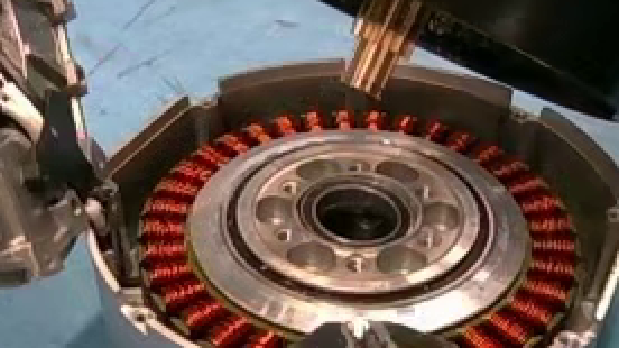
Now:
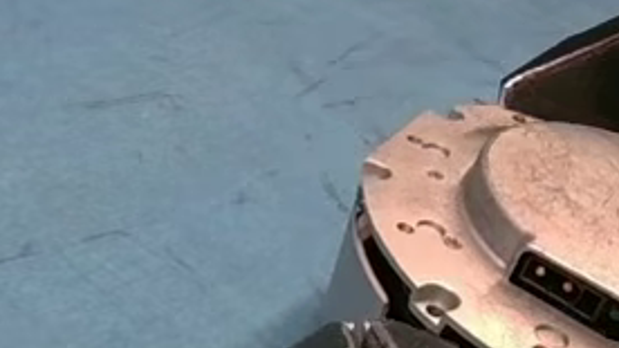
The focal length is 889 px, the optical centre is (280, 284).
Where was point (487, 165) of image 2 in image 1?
moved
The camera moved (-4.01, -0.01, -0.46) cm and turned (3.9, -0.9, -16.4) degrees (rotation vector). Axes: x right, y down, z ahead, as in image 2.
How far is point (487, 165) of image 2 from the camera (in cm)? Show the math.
Match in image 1: it moved, so can't triangulate
Depth by eye: about 15.5 cm
